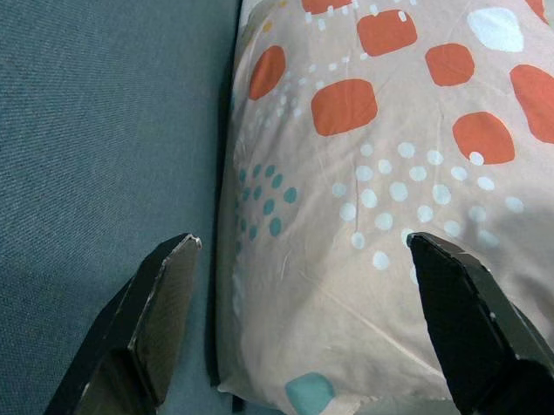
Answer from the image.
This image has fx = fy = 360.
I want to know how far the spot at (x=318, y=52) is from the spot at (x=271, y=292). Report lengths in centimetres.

~23.8 centimeters

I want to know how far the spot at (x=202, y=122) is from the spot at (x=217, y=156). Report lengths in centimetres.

~6.5 centimeters

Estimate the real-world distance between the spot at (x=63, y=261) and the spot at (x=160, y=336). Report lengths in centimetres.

~9.6 centimeters

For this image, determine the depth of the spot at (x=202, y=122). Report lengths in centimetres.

~37.4 centimeters

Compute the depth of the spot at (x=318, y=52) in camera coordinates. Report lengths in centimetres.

~35.5 centimeters

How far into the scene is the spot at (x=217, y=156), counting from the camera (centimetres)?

~43.3 centimeters

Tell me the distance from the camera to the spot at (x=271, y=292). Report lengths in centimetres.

~28.3 centimeters

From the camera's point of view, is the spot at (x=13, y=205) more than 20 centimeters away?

nope

